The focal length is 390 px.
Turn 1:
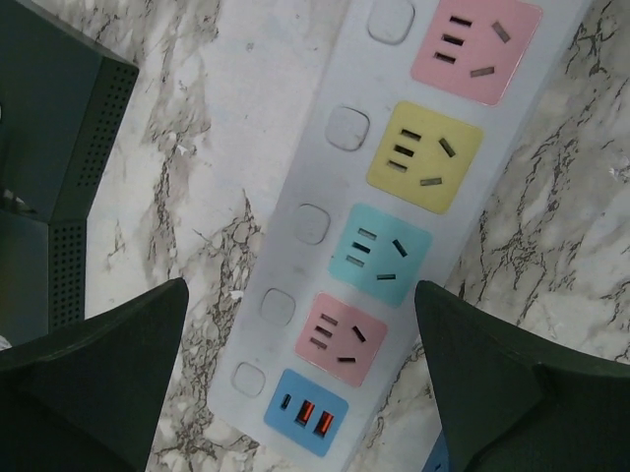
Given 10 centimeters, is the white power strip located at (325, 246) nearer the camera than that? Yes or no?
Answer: no
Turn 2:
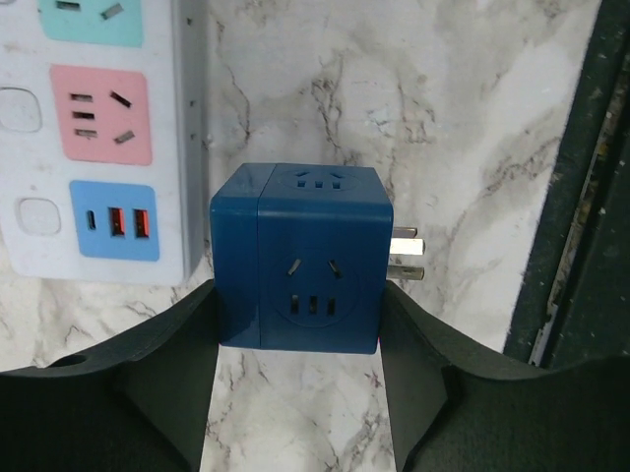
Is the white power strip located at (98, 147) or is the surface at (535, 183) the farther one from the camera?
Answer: surface at (535, 183)
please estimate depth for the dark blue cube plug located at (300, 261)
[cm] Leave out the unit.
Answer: 12.7
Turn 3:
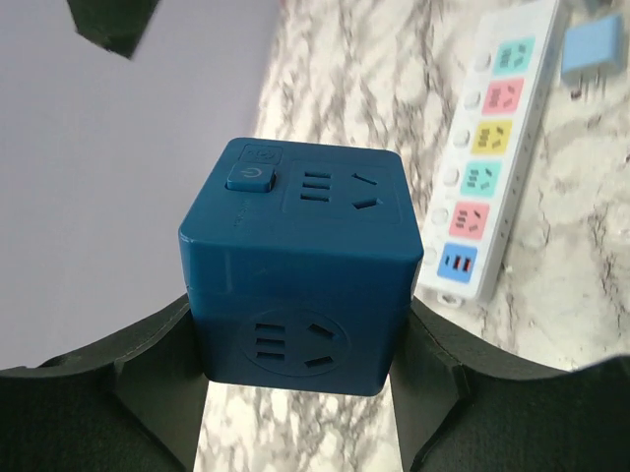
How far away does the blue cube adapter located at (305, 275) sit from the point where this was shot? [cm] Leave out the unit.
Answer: 9.2
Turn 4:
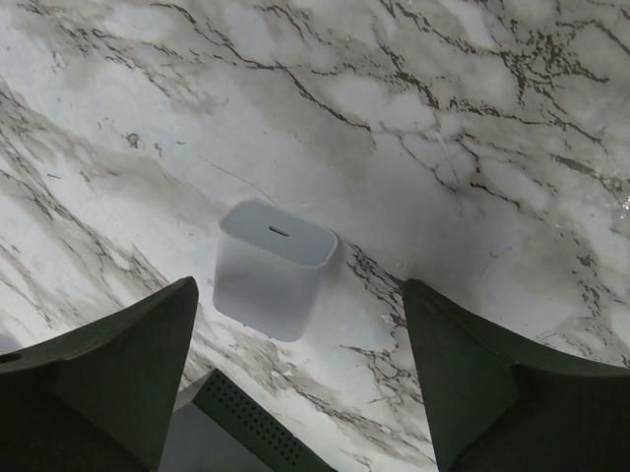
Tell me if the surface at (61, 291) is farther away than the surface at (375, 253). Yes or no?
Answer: yes
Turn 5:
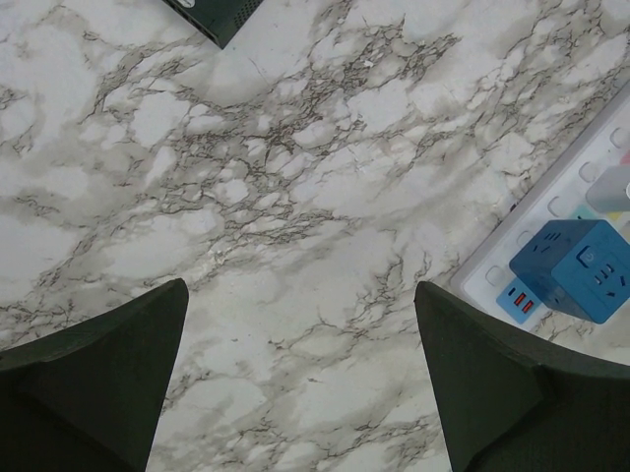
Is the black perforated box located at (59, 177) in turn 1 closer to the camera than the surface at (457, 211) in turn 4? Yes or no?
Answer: no
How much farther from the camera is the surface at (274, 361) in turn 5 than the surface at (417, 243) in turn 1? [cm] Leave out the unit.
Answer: 21.5
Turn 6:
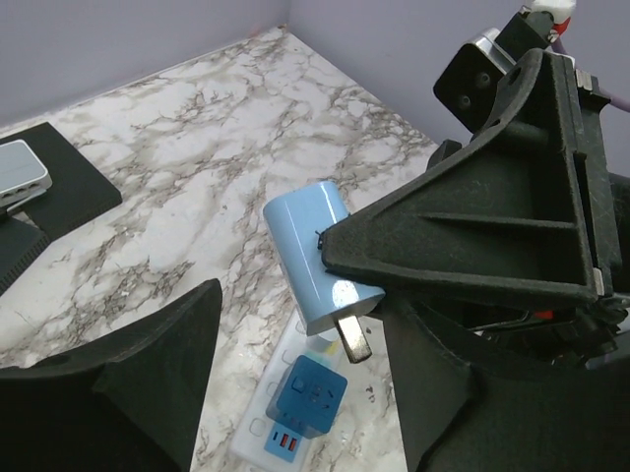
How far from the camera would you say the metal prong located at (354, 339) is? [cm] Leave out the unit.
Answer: 12.5
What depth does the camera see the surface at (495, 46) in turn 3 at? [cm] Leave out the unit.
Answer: 39.0
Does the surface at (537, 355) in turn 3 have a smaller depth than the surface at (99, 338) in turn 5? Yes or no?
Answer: no
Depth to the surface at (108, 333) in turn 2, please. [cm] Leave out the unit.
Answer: 21.8
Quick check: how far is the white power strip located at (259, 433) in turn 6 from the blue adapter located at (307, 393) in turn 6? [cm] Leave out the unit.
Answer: 7.6
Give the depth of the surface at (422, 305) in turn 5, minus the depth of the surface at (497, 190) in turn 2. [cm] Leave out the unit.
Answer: -5.0
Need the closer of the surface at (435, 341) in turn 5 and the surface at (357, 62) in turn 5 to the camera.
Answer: surface at (435, 341) in turn 5
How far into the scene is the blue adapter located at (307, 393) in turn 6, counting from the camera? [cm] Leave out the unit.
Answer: 38.4
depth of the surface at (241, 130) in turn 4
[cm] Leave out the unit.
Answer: 14.3
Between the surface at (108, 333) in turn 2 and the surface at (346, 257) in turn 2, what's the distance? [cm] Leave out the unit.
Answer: 16.5
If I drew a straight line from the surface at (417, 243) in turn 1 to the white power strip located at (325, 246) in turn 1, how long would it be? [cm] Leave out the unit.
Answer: 3.8
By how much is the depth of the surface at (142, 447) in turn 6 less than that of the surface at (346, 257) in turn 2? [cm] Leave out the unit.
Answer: 4.5
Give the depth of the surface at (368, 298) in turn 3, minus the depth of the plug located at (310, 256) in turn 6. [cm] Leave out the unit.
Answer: -2.5
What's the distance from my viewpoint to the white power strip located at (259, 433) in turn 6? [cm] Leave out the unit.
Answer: 40.6
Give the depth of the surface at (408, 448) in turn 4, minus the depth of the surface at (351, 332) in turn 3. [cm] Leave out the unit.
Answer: 10.5
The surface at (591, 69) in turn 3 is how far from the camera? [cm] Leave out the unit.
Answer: 33.3
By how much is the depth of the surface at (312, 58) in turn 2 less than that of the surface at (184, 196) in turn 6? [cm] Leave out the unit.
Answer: 40.5
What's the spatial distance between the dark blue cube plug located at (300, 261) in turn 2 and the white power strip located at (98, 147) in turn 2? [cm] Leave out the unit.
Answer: 9.1
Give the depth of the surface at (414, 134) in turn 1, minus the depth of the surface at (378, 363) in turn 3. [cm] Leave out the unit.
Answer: 3.5
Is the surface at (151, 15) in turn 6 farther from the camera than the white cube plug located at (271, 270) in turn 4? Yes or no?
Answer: yes
